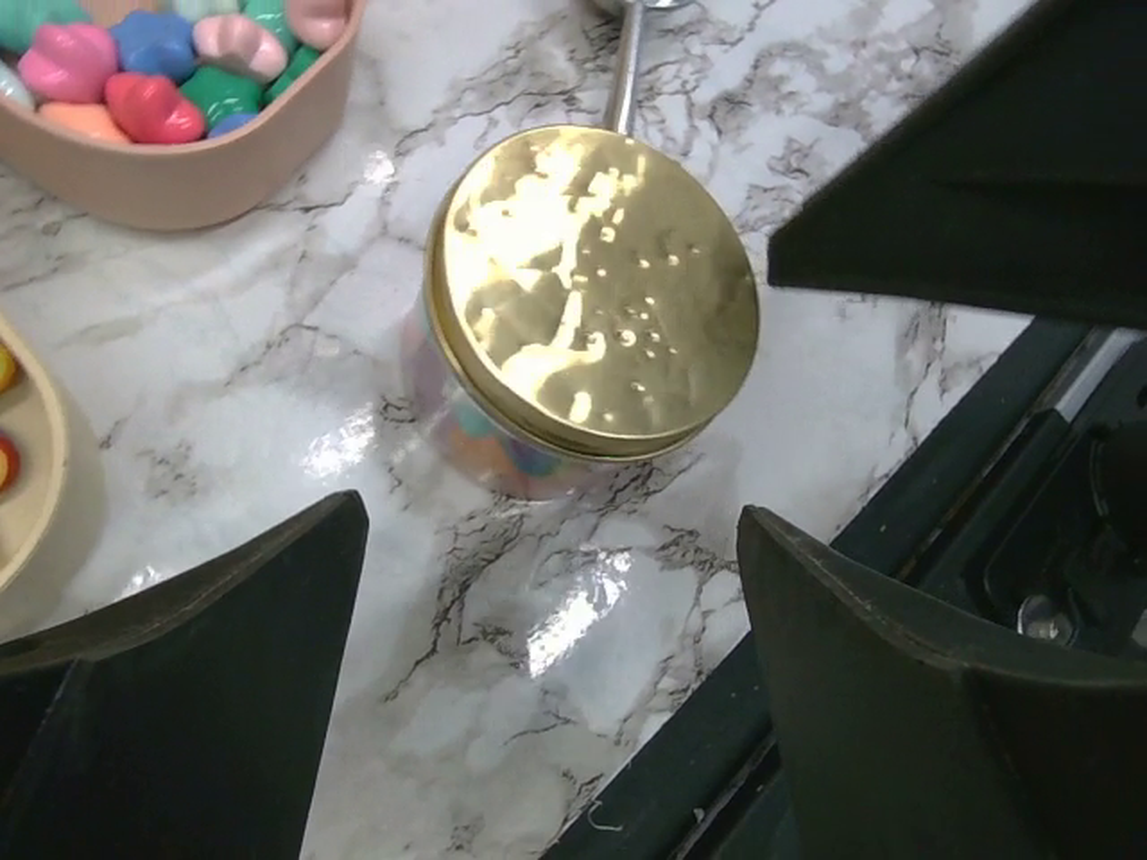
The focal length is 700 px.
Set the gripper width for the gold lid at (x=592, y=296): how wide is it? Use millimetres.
79 mm
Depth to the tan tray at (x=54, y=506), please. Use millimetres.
132 mm
